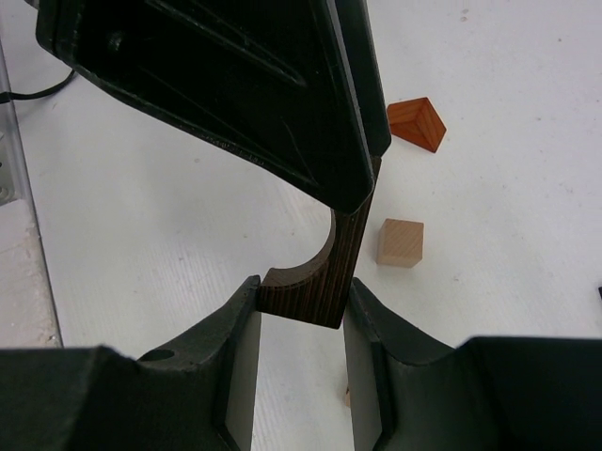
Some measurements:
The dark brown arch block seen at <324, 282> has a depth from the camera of 12.5 cm.
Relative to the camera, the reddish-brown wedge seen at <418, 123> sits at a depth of 32.0 cm.
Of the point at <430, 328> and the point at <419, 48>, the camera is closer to the point at <430, 328>.
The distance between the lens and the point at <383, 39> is 36.9 cm.
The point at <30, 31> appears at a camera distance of 38.4 cm.
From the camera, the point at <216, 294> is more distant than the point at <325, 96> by 20.4 cm.
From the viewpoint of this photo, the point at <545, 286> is 29.2 cm away.
